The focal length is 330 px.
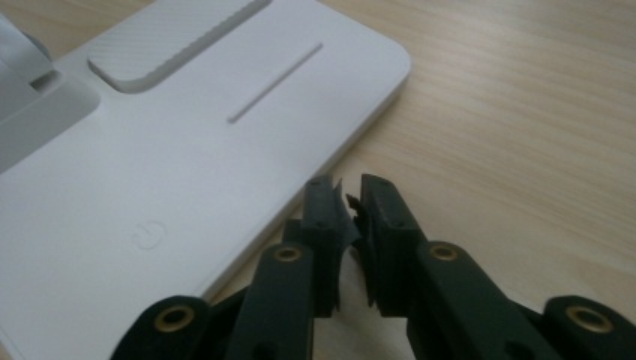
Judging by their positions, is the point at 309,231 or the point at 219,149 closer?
the point at 309,231

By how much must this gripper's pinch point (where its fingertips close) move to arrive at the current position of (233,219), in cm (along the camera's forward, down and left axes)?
(0.0, 0.7, 3.8)

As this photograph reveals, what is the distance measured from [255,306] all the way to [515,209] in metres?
0.105

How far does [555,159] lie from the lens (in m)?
0.128

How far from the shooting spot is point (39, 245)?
0.111 meters

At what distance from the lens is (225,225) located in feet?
0.372

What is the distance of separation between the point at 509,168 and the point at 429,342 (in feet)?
0.294

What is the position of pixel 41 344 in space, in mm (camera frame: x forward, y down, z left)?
(97, 49, 83)

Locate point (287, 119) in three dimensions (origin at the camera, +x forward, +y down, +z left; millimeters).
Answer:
(125, -23, 12)

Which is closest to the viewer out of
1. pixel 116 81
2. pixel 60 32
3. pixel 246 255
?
pixel 246 255

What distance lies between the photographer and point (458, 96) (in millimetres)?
146

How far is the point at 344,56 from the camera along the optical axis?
0.491 feet

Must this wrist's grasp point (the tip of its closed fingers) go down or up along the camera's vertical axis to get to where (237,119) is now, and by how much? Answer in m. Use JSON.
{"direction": "up", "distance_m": 0.030}

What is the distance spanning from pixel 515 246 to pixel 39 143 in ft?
0.597

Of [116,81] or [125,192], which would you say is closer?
[125,192]

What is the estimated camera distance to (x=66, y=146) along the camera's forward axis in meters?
0.129

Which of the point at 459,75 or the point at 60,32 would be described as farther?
the point at 60,32

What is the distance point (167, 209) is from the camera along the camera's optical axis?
104 millimetres

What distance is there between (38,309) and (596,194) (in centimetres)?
19.5

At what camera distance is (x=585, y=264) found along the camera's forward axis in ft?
0.352

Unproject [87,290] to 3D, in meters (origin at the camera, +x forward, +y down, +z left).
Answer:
(0.103, 0.035, 0.073)

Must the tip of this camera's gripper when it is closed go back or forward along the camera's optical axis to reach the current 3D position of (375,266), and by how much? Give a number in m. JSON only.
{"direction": "back", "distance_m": 0.036}

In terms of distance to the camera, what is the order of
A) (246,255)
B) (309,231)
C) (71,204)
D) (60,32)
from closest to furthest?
(309,231) → (246,255) → (71,204) → (60,32)

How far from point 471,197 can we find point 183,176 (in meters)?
0.108

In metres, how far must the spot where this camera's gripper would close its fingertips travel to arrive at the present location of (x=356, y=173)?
0.019

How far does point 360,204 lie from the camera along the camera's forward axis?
95mm

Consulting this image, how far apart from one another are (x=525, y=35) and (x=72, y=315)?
0.735ft
